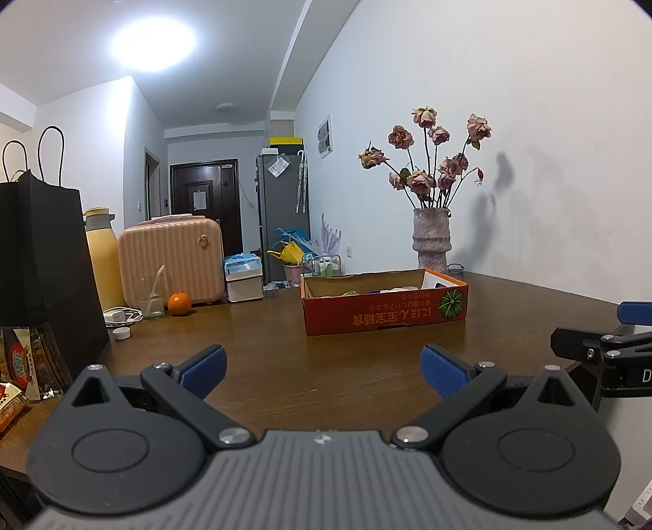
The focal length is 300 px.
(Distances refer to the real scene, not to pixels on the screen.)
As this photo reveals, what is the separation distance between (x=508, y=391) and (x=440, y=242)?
37.10 inches

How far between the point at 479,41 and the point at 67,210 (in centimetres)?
133.1

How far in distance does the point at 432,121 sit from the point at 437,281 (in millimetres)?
483

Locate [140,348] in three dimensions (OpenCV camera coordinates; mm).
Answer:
(-351, 146, 489)

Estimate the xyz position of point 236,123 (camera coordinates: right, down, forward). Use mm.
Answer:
(-1462, -2436, 4428)

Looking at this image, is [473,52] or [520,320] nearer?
[520,320]

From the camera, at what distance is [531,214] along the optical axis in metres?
0.775

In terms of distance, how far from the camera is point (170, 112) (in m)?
3.502

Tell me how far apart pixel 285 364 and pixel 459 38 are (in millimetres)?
1293

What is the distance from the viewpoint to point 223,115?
13.172 ft

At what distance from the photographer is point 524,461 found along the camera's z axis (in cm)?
4.2

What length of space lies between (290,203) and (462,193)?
2.578 meters

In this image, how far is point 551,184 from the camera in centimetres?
67.9

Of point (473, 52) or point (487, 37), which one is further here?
point (473, 52)

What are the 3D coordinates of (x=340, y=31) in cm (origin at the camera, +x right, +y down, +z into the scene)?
(12.9, -198.7, 193.9)

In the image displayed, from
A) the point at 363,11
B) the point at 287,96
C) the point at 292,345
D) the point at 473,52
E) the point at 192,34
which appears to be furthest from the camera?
the point at 287,96

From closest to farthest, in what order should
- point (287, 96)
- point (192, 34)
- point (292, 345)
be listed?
point (292, 345) → point (192, 34) → point (287, 96)

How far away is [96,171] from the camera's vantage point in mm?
2288

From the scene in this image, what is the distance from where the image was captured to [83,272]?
1.476 feet

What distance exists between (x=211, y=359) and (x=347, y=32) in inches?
100.47

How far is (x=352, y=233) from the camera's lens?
2.306 m

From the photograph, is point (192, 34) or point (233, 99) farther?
point (233, 99)

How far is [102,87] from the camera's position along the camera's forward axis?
7.050ft
